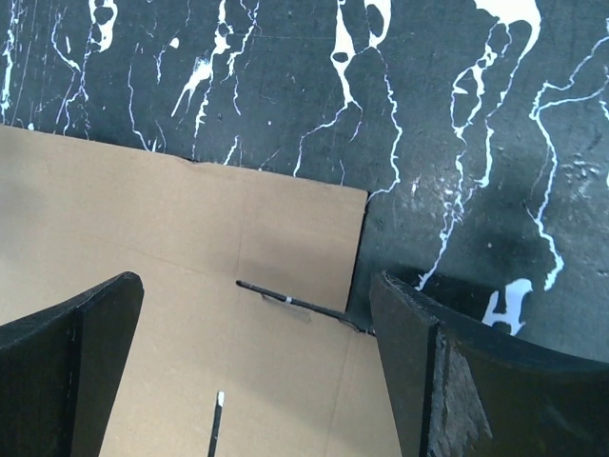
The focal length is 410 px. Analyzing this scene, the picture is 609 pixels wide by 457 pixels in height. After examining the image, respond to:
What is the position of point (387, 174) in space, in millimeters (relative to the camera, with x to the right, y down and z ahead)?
(35, -23, 177)

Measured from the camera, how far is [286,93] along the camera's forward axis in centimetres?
19.4

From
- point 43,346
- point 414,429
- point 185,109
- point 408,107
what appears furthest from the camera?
point 185,109

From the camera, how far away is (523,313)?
0.160 meters

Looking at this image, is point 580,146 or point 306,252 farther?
point 306,252

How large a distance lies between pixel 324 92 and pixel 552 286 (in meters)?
0.119

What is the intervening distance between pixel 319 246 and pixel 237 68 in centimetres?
9.8

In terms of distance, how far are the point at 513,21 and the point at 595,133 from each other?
5.0cm

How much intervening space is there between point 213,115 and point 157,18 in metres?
0.069

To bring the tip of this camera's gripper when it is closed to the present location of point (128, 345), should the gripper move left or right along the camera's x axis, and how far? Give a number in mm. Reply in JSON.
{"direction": "left", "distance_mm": 40}

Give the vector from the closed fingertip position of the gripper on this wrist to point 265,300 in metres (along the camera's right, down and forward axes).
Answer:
(-0.001, 0.016, 0.056)

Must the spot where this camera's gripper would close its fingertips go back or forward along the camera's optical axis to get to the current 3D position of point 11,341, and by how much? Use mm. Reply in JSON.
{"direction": "back", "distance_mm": 71}

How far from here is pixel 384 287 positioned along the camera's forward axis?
134mm

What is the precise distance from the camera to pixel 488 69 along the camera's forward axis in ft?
0.526

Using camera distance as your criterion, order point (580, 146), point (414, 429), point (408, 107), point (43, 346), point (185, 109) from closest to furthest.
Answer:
point (43, 346), point (414, 429), point (580, 146), point (408, 107), point (185, 109)

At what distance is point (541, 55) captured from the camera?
153 millimetres

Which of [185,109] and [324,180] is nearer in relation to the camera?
[324,180]

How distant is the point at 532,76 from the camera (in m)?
0.155

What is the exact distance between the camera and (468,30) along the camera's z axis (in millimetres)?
162

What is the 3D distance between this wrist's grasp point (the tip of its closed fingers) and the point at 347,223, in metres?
0.056

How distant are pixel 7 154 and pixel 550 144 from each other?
0.333 meters

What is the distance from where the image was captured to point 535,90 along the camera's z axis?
0.155 meters

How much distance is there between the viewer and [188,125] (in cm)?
21.8

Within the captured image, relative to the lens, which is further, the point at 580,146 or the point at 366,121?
the point at 366,121

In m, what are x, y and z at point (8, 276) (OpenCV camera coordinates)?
(-0.223, 0.036, 0.292)

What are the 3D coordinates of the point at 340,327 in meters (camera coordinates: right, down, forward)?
(0.016, 0.045, 0.189)

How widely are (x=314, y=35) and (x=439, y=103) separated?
65 millimetres
